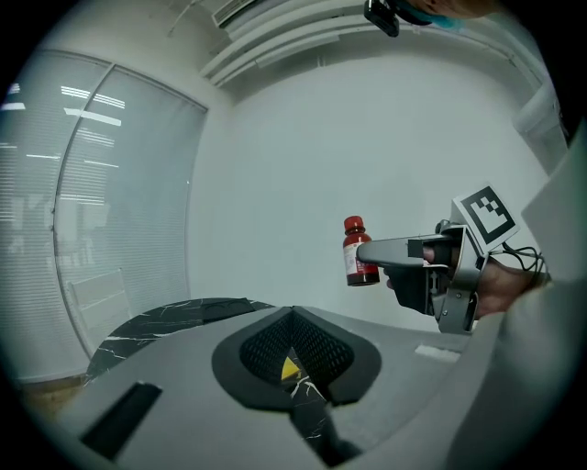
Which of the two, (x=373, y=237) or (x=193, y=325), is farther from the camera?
(x=373, y=237)

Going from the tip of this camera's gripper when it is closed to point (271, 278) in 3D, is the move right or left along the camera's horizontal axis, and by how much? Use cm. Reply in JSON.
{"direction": "left", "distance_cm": 17.4}

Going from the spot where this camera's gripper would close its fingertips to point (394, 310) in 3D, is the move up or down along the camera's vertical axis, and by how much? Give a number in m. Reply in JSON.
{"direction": "down", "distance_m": 0.362}

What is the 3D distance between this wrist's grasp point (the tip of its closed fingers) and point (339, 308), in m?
0.807

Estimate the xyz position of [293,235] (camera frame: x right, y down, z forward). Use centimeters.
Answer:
(-0.1, -0.2, 88.6)

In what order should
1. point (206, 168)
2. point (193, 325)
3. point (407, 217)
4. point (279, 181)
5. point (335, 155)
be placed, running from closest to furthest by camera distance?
point (193, 325)
point (407, 217)
point (335, 155)
point (279, 181)
point (206, 168)

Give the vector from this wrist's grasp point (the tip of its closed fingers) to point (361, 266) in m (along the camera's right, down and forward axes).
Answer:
(0.080, -0.013, 0.057)

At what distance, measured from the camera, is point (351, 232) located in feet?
0.658

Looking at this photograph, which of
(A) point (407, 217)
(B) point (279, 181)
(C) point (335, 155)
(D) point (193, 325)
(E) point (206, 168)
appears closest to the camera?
(D) point (193, 325)

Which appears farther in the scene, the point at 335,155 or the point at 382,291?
the point at 335,155

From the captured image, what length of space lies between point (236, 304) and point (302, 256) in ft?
1.565

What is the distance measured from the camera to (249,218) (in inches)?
40.99

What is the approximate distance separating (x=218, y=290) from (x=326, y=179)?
4.421 ft

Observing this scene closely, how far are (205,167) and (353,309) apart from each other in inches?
67.39

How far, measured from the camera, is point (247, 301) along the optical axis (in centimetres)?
55.4

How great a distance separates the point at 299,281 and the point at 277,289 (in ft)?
0.613

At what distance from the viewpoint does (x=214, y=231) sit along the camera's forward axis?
1.233 metres

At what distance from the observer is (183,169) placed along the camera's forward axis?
0.980 meters

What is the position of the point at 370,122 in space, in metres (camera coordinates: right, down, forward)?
(0.470, -0.702, 0.651)

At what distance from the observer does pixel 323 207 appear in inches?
31.57

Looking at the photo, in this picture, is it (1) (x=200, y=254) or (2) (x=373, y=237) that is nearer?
(2) (x=373, y=237)

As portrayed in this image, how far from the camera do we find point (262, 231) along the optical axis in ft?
3.238

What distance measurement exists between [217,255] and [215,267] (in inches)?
4.94

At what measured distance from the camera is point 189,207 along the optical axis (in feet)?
3.546

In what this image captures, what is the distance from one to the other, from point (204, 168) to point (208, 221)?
1.759ft

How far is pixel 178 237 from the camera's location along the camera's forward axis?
3.357 ft

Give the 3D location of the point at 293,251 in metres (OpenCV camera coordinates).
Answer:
(-0.007, 0.099, 0.888)
